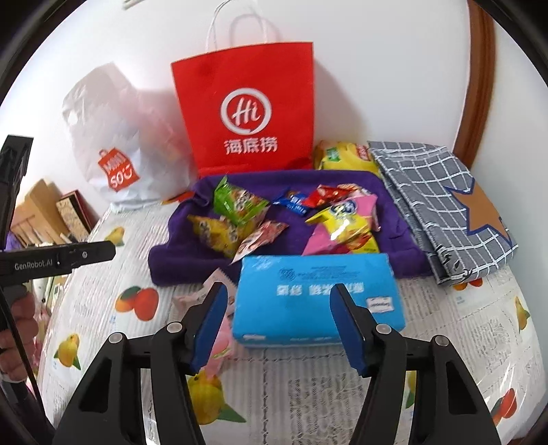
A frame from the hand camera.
<question>How far is pixel (201, 270) from me, looking through this camera?</question>
<answer>23.8 centimeters.</answer>
<question>How far is pixel (407, 392) from me, looking through this camera?</question>
<answer>14.1 centimeters.</answer>
<question>How far is pixel (212, 258) from me, looking through this camera?</question>
<answer>27.8 centimeters.</answer>
